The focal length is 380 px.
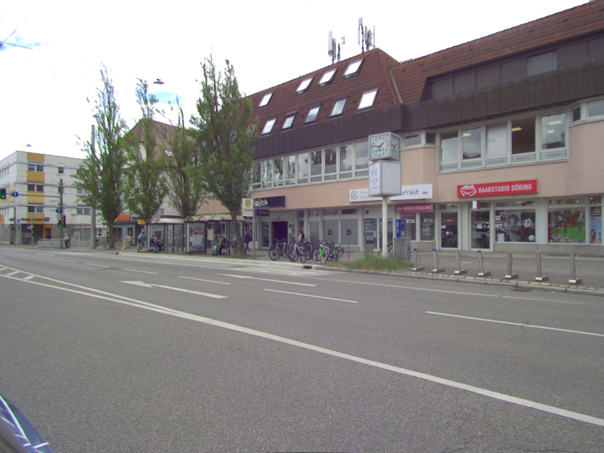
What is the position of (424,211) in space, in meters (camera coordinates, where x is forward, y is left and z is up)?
(21.96, -7.18, 0.83)

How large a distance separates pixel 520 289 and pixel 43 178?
74.5m

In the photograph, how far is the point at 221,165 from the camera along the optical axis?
77.3 ft

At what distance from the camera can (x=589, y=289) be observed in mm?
9145

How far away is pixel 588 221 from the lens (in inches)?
673

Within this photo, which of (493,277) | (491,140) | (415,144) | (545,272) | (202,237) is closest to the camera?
(493,277)

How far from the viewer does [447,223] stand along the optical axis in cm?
2445

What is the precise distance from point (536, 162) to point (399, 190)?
25.7 feet

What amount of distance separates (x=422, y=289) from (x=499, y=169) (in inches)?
477

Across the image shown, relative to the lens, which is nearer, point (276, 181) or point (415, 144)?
point (415, 144)

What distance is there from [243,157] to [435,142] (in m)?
11.4

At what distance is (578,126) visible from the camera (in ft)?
53.9

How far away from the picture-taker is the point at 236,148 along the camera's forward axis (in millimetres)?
22820

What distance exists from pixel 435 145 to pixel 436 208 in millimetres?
3491

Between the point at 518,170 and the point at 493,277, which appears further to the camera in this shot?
the point at 518,170

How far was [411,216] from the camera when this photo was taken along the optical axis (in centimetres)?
2224

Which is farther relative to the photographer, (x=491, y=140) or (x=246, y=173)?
(x=246, y=173)

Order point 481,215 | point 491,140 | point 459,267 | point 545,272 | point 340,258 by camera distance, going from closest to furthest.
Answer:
point 545,272, point 459,267, point 340,258, point 491,140, point 481,215

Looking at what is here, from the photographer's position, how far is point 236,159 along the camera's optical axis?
22942 mm

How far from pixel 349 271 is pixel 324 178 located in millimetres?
11425

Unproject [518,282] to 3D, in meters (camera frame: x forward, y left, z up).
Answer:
(10.54, -6.13, -1.54)

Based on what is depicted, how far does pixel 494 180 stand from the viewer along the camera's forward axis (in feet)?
62.6

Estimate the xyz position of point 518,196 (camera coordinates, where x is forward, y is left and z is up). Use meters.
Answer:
(18.33, -10.64, 1.44)
